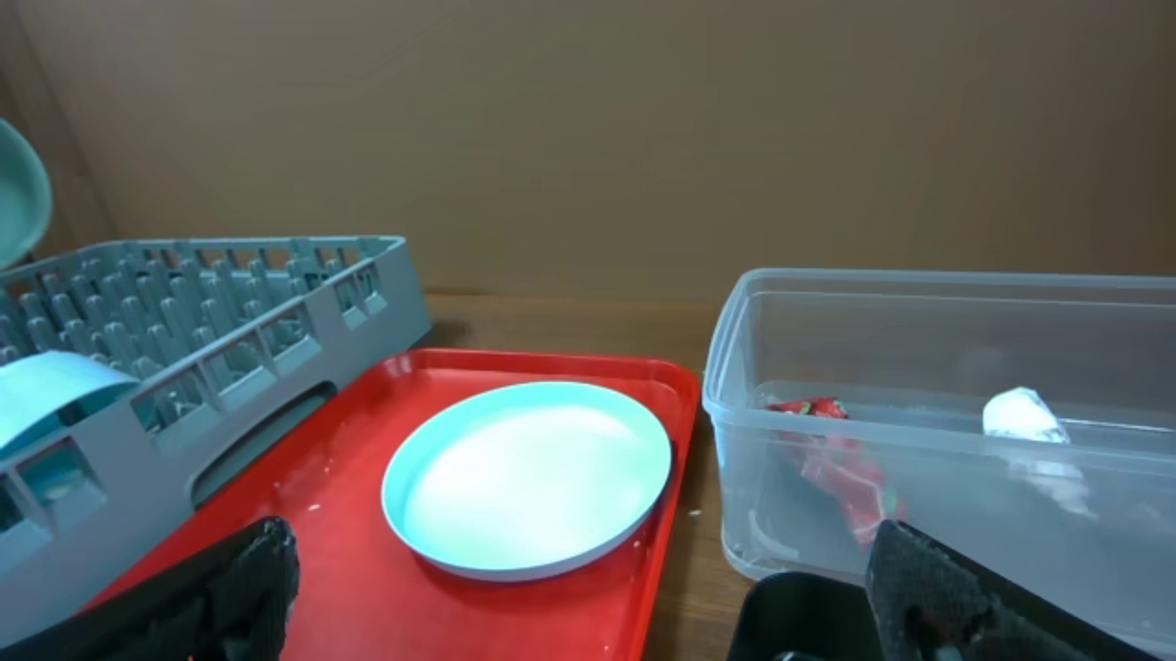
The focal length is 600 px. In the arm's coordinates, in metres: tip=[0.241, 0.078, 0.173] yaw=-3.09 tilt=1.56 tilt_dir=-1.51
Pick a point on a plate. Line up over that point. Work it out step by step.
Plate: at (524, 478)
Where the gripper would land: below the picture
Offset right in the picture ≈ -0.061 m
Offset up in the picture ≈ 0.243 m
Picture right, in the arm's axes = (cos(yaw), sin(yaw)) = (cos(-3.09), sin(-3.09)) = (-0.999, -0.052)
Picture up, in the arm's axes = (-sin(yaw), cos(yaw)) = (0.052, -0.999)
Move = offset right · picture right + offset up · picture up = -0.061 · (-0.999, -0.052) + 0.243 · (0.052, -0.999) = (0.074, -0.240) m
Goal = tip + move = (0.241, 0.078) + (0.074, -0.240) = (0.315, -0.162) m
Length of the move = √(0.074² + (-0.240)²) = 0.251 m
Lined up already (within 0.02 m)? 0.251 ≥ 0.02, so no
